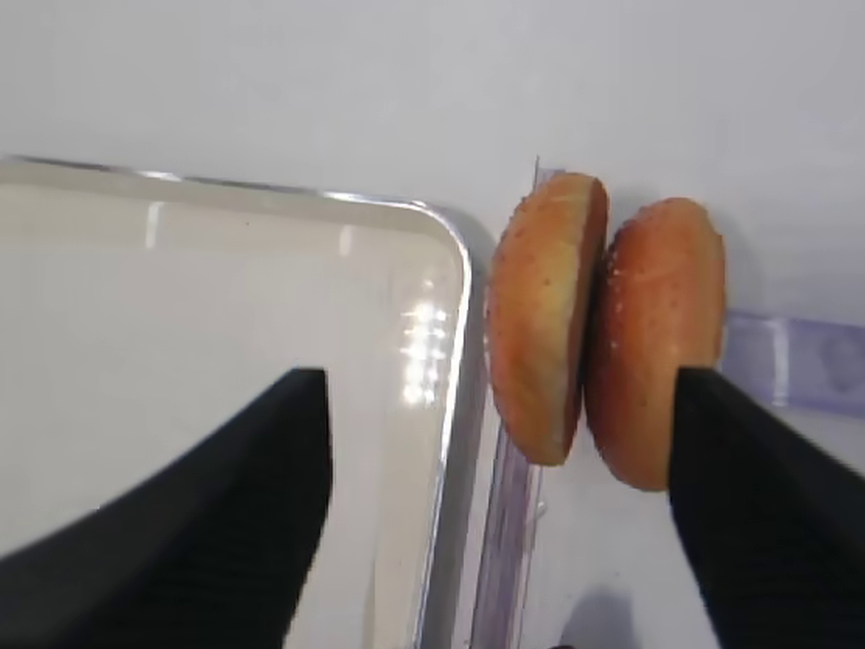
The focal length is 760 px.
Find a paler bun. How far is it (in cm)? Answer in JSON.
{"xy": [545, 316], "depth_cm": 19.7}
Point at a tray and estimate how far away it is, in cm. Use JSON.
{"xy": [444, 378], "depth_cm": 31.0}
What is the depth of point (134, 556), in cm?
6.8
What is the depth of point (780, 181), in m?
0.296
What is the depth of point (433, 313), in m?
0.313
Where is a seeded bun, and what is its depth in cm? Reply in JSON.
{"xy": [657, 341], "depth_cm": 20.8}
